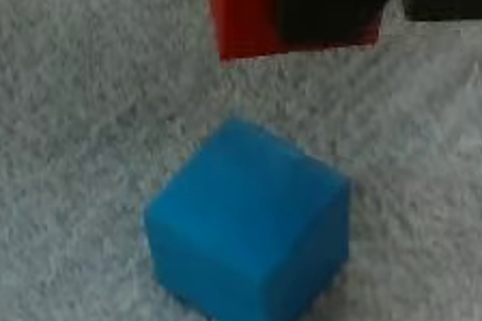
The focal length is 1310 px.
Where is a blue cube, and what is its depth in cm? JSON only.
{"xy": [246, 231], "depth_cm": 35.0}
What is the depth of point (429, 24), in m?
0.420
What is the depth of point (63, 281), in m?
0.400
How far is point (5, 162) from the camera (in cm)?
42.3
